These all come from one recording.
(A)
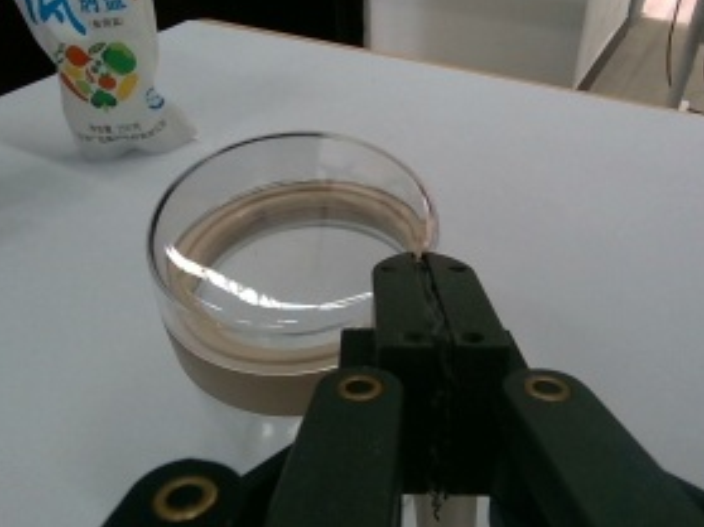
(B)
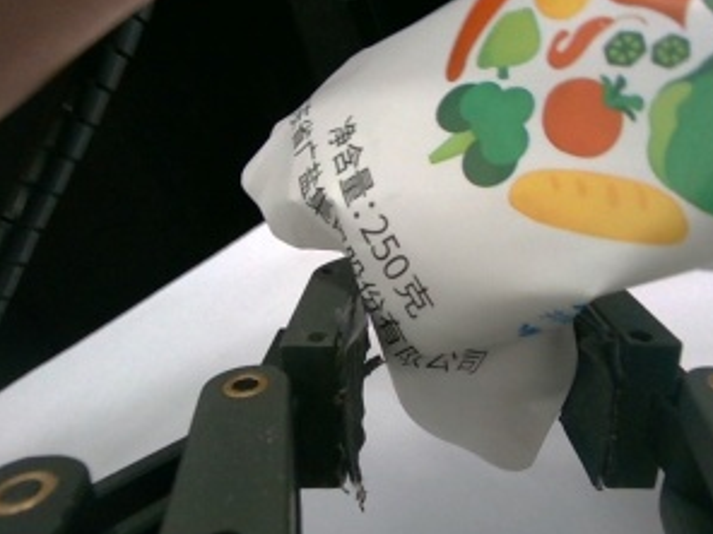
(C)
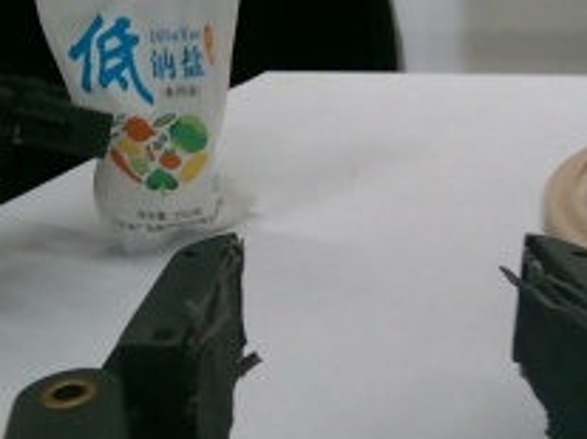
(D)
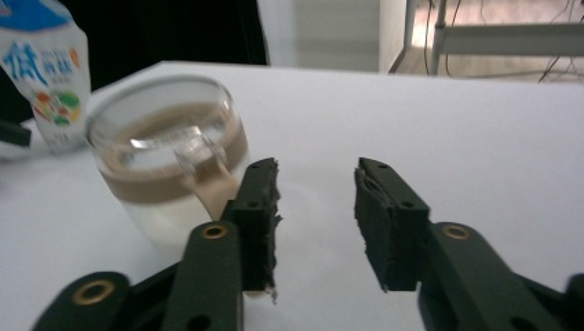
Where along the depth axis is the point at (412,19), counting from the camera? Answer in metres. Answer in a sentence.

As far as I can tell, the point at (412,19) is 2.138 m from the camera.

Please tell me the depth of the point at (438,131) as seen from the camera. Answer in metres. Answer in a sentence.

From where the picture was taken, the point at (438,131) is about 0.299 m away.

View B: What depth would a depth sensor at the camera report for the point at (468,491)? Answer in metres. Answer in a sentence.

The point at (468,491) sits 0.164 m from the camera.

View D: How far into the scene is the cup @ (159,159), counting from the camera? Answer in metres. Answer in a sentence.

The cup @ (159,159) appears at a camera distance of 0.147 m.

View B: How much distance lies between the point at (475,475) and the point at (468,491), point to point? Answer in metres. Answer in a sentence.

Measured in 3D, the distance from the point at (475,475) to the point at (468,491) is 0.006 m.

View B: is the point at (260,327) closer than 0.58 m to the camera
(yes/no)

Yes.

